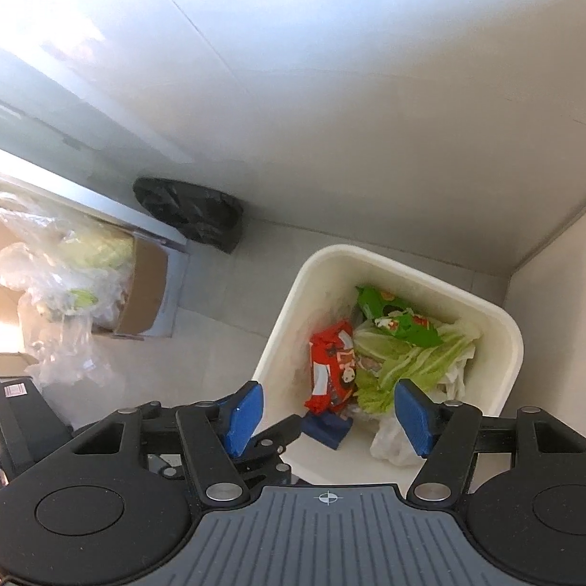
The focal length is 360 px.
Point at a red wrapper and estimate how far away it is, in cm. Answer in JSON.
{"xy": [332, 354], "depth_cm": 39.5}
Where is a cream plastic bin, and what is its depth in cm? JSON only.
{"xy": [322, 296], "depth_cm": 36.9}
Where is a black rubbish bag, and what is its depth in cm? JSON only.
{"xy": [205, 214], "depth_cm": 71.8}
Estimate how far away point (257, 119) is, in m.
0.330
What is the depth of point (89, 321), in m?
0.733
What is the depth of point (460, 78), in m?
0.188
